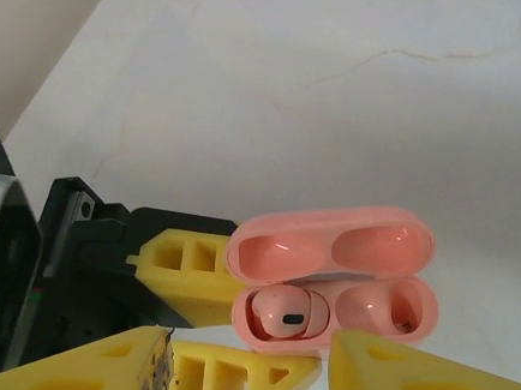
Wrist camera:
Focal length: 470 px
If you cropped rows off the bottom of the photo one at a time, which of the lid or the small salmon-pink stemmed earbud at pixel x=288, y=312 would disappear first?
the small salmon-pink stemmed earbud
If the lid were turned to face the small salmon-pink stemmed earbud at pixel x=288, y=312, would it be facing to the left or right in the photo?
left
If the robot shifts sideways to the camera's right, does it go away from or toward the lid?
toward
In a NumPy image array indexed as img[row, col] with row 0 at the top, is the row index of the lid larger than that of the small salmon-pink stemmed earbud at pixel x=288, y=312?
no
